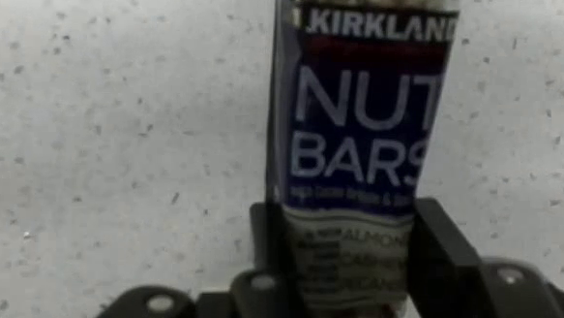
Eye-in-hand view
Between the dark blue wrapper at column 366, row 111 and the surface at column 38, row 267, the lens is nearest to the dark blue wrapper at column 366, row 111.
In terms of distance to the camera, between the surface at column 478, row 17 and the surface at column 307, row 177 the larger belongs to the surface at column 478, row 17.
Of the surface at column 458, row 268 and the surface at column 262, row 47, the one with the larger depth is the surface at column 262, row 47.
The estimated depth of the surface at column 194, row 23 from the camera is 21 cm.
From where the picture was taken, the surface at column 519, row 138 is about 24 cm away.
